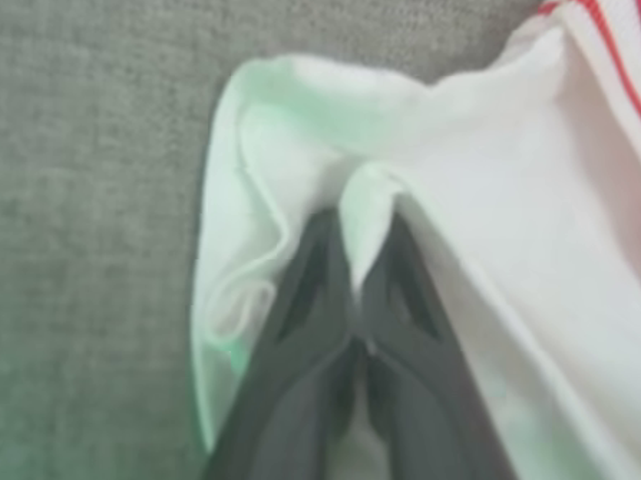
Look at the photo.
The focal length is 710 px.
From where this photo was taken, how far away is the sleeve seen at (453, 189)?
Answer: 9.9 cm.
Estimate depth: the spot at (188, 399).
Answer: 8.5 cm.
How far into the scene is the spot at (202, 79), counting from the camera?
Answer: 8.7 cm.
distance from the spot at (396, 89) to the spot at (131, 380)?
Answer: 4.8 cm.
